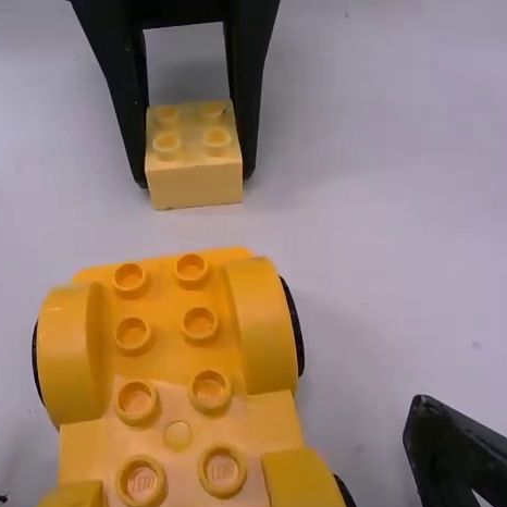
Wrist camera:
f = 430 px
TCP to the small block near [195, 188] along tool axis: 7.5 cm.
end effector line-up move for the small block near [195, 188]: Left: 0.1 cm, then up: 3.2 cm.
